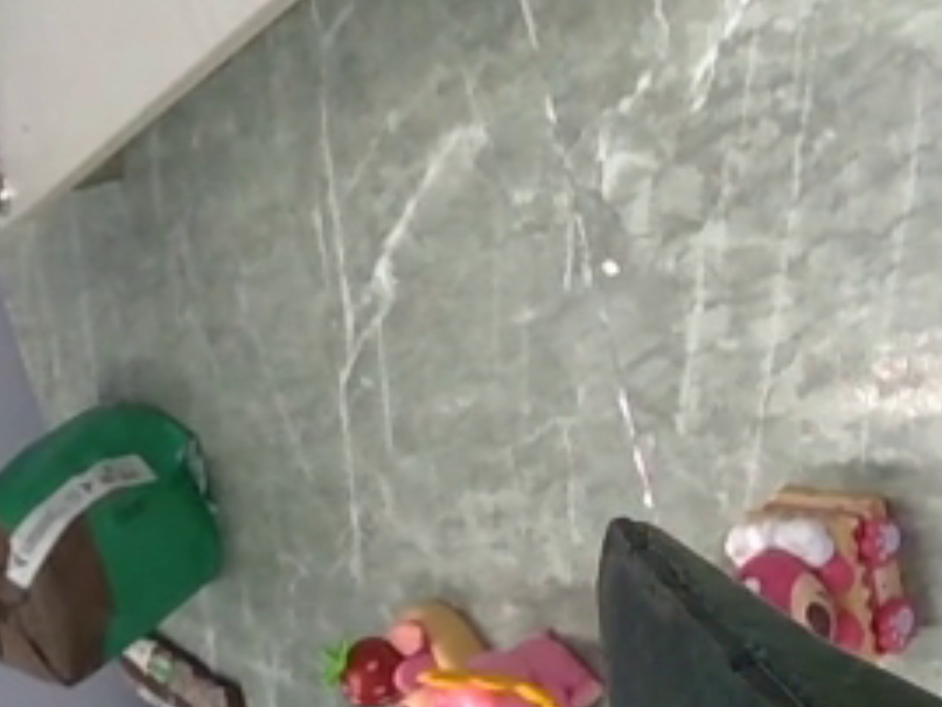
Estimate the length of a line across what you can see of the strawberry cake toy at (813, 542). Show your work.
Physical size ≈ 5.3 cm
Edges: (760, 507), (911, 608)
Size in the image = √((911 − 760)² + (608 − 507)²) = 182 px
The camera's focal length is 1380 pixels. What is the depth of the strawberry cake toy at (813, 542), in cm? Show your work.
Distance = focal length × physical size / size in the image = 1380 × 5.3 / 182 = 40.2 cm
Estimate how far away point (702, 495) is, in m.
0.465
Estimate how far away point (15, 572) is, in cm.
69.1
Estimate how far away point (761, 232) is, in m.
0.412
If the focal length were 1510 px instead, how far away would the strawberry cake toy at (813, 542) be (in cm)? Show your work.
Distance = focal length × physical size / size in the image = 1510 × 5.3 / 182 = 44.0 cm
